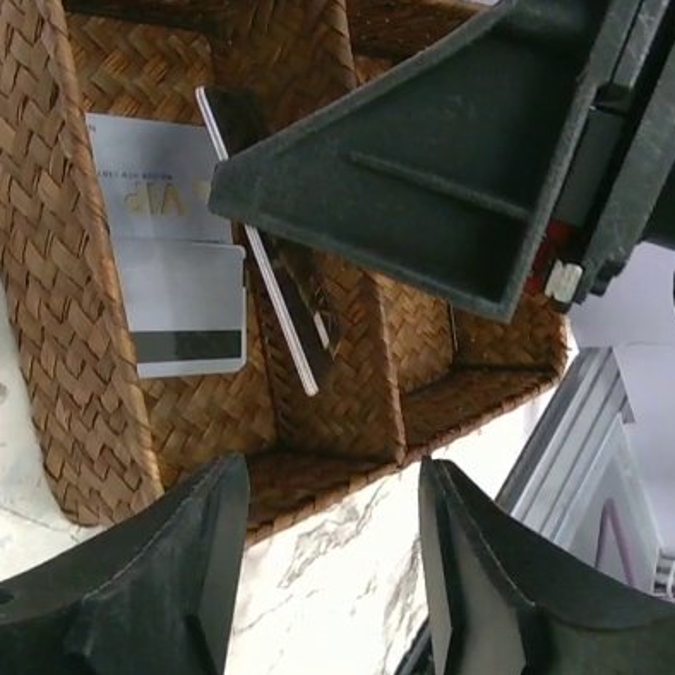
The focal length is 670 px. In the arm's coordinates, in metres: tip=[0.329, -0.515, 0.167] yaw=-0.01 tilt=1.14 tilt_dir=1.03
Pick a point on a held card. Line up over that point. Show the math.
Held card: pixel (262, 244)
Going straight down, the gripper lands at: (166, 457)
Gap right in the image ~ 0.005 m
Gap up in the image ~ 0.057 m
Image right, in the arm's axes = (cos(yaw), sin(yaw)) = (cos(-0.01), sin(-0.01)) = (1.000, -0.010)
Image up, in the arm's axes = (-sin(yaw), cos(yaw)) = (0.010, 1.000)
Move = gap right * image right + gap up * image up = 0.005 * (1.000, -0.010) + 0.057 * (0.010, 1.000) = (0.006, 0.057) m
Goal = tip + move = (0.329, -0.515) + (0.006, 0.057) = (0.335, -0.458) m
Distance to move = sqrt(0.006**2 + 0.057**2) = 0.057 m
Lined up before moving (within 0.02 m)? 0.057 >= 0.02, so no
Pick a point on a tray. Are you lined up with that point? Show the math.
Tray: pixel (31, 261)
Going straight down, the gripper lands at: (166, 457)
Gap right in the image ~ -0.024 m
Gap up in the image ~ 0.059 m
Image right, in the arm's axes = (cos(yaw), sin(yaw)) = (cos(-0.01), sin(-0.01)) = (1.000, -0.010)
Image up, in the arm's axes = (-sin(yaw), cos(yaw)) = (0.010, 1.000)
Move = gap right * image right + gap up * image up = -0.024 * (1.000, -0.010) + 0.059 * (0.010, 1.000) = (-0.023, 0.059) m
Goal = tip + move = (0.329, -0.515) + (-0.023, 0.059) = (0.306, -0.456) m
Distance to move = sqrt((-0.023)**2 + 0.059**2) = 0.063 m
Lined up (within 0.02 m)? 0.063 >= 0.02, so no
